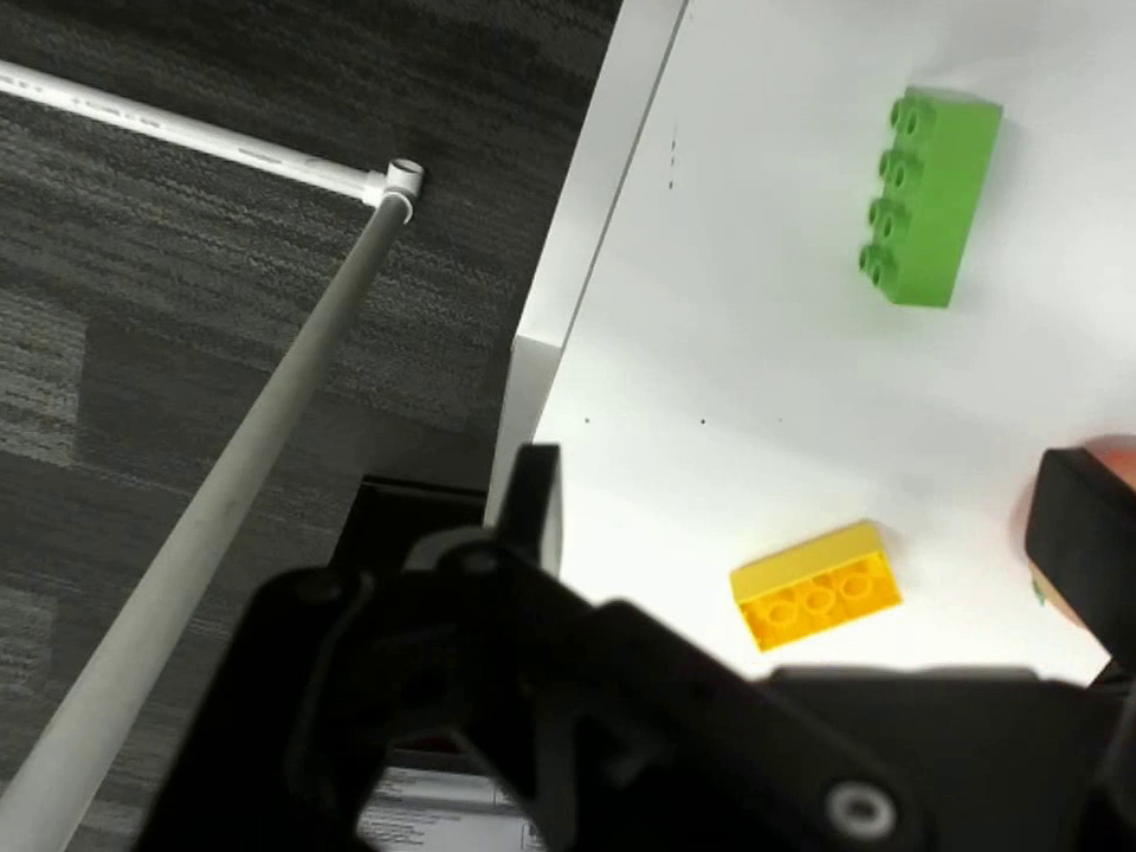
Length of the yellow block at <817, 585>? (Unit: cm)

It measures roughly 6.4 centimetres.

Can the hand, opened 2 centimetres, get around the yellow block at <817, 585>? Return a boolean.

false

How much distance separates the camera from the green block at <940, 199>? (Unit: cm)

Estimated at 26.6 centimetres.

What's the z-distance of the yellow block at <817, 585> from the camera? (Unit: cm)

I'd say 35.7 centimetres.

